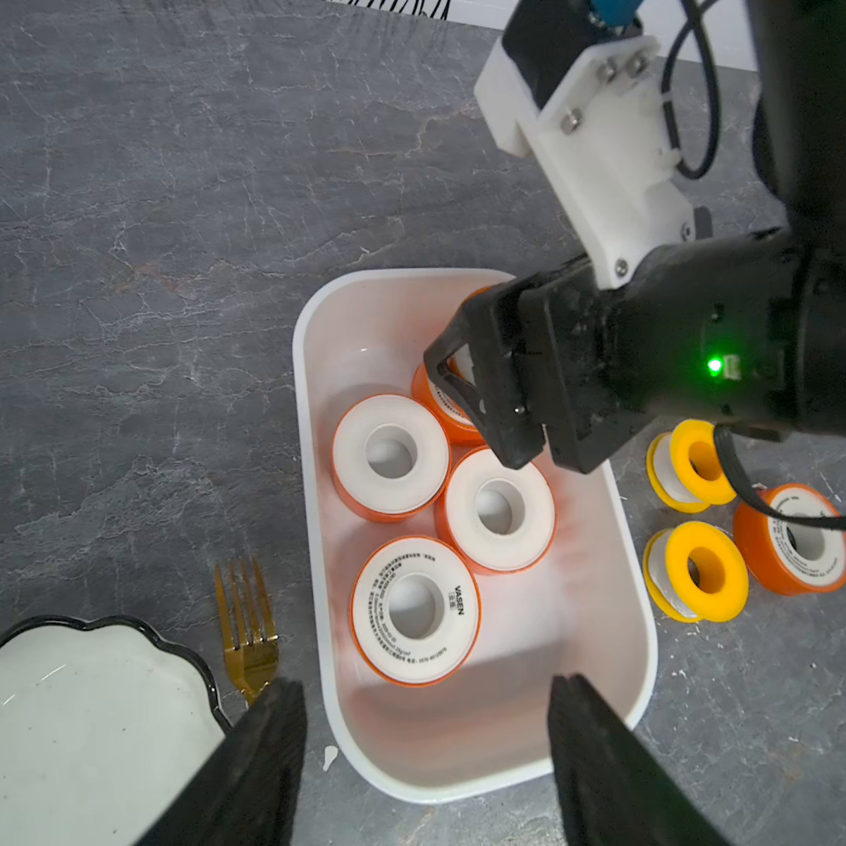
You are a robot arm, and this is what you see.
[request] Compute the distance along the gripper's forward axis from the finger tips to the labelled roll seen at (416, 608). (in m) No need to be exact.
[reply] 0.13 metres
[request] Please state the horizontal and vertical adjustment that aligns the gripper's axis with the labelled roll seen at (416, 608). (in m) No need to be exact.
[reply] 0.01 metres to the left, 0.11 metres down
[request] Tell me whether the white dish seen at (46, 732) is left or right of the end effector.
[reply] left
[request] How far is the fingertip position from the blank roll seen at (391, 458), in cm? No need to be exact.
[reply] 20 centimetres
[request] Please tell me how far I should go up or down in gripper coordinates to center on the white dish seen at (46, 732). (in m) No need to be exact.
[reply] 0.13 metres down
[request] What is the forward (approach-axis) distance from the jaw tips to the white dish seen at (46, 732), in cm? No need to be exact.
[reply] 7 centimetres
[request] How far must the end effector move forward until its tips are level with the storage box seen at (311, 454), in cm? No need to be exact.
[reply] 14 centimetres
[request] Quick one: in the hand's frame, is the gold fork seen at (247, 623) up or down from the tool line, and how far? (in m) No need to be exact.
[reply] 0.11 metres down
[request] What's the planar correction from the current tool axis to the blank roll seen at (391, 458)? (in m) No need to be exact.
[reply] 0.02 metres to the left, 0.06 metres down
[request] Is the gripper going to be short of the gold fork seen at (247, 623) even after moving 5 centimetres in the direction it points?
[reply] yes
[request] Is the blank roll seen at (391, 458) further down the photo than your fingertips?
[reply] no
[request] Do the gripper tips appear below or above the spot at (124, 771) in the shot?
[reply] above
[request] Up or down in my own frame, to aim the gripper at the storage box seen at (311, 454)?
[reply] down
